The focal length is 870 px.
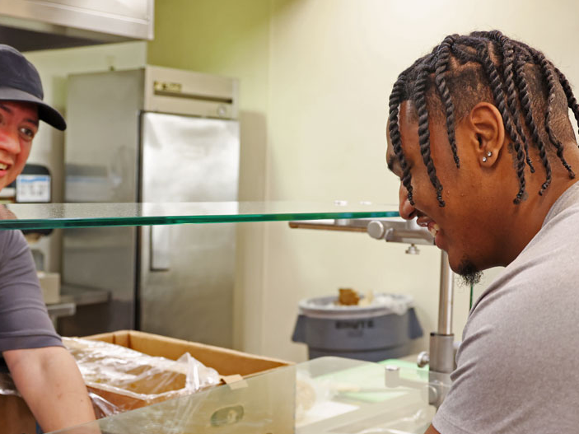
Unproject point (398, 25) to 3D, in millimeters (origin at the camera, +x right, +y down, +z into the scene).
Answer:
(544, -955, 4373)

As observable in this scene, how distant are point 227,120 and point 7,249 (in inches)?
117

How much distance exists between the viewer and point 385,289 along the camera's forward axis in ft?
14.6

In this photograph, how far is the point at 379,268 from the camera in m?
4.45

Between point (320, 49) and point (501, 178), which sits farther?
point (320, 49)

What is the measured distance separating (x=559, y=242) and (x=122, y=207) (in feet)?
1.69

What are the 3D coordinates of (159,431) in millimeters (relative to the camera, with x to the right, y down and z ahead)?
(-202, 333, 1358)

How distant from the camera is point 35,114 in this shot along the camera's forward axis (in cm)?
174

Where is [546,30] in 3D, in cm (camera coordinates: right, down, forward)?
(116, -84, 392)

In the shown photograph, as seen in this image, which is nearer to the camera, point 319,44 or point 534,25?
point 534,25

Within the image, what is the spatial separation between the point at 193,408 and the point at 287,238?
11.1 ft

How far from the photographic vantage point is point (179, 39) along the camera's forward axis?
531 centimetres

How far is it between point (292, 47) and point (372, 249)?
1214 millimetres

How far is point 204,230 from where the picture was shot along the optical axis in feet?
14.8

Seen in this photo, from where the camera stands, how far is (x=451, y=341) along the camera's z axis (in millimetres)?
1743

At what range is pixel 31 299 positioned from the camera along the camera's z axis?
1.77 m

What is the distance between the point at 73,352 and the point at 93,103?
2561mm

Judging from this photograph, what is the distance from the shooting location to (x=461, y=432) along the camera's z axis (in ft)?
2.48

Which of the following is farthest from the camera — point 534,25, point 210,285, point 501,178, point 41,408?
point 210,285

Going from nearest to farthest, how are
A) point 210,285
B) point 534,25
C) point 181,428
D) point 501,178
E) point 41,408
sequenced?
point 501,178 < point 181,428 < point 41,408 < point 534,25 < point 210,285

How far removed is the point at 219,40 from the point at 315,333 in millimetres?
1982

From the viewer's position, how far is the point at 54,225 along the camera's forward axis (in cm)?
85
